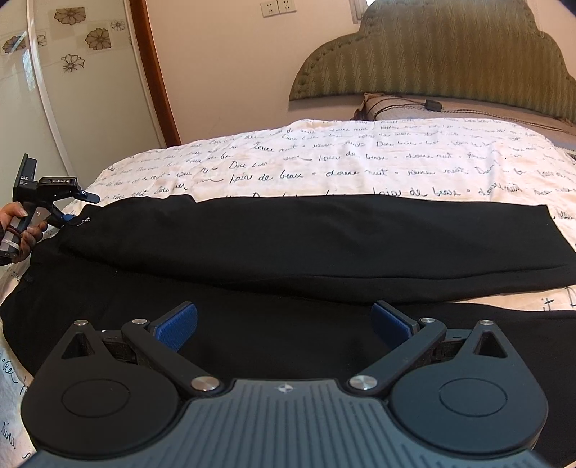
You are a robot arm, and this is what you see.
Input: Am I right that point (477,239) is closer to the camera than point (160,49), or not?
Output: yes
Input: In the actual world, point (373,402) is how far from point (275,358), in meters?
Output: 0.141m
Input: Which has the larger depth value, point (106,311) or point (275,358)?
Output: Point (106,311) is further away.
Input: What's the distance from my viewpoint to point (79,231), in meters?
Output: About 0.372m.
Input: please estimate depth for point (387,227)
Answer in meters.
Output: It's about 0.258m away.
Input: Tell me the distance between the camera and point (373,402). Answer in meters.
Output: Somewhere near 0.049m.
Input: Distance from point (79,231) to point (106,311), in meters?
Output: roughly 0.235m
